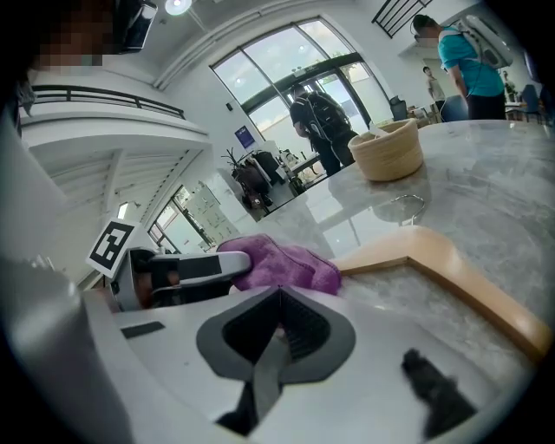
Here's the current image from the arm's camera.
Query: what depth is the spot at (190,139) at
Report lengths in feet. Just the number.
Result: 6.2
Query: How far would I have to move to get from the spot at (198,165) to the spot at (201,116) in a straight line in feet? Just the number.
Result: 3.9
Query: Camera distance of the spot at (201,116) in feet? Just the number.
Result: 7.5
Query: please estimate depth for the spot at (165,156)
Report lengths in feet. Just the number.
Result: 6.7
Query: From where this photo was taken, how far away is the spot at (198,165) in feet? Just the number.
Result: 9.0
